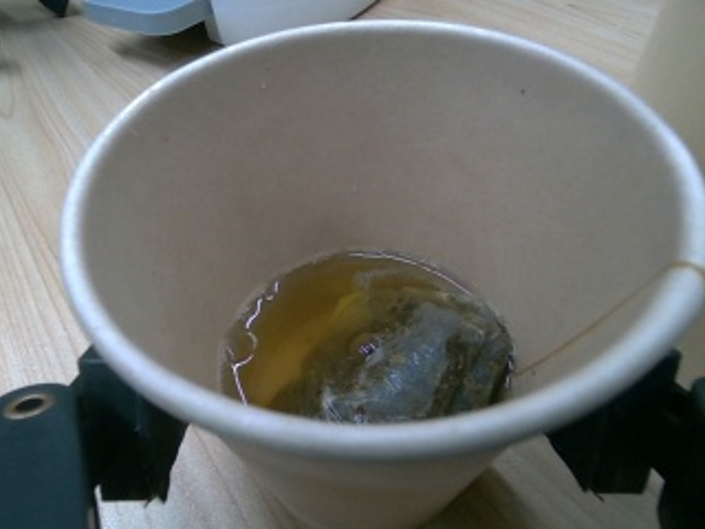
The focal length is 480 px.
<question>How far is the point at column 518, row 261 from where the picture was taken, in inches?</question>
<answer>3.7</answer>
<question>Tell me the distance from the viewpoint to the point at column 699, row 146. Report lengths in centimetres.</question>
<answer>10.0</answer>
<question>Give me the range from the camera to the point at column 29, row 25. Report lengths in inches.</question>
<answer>11.6</answer>
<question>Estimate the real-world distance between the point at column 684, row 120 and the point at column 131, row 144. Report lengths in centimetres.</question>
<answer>10.6</answer>
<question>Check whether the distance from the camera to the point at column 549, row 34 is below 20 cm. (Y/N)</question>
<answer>N.</answer>
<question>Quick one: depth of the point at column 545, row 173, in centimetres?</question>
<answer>8.5</answer>
